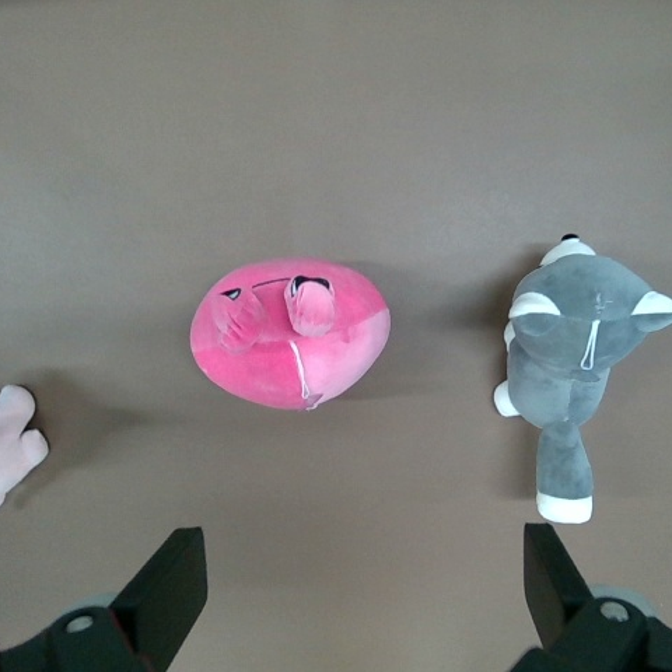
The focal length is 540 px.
Gripper-view vertical move to the pink toy at (x=290, y=332) ... Up
side offset the pink toy at (x=290, y=332) ... Left 79 millimetres
the pink toy at (x=290, y=332) camera distance ... 457 millimetres
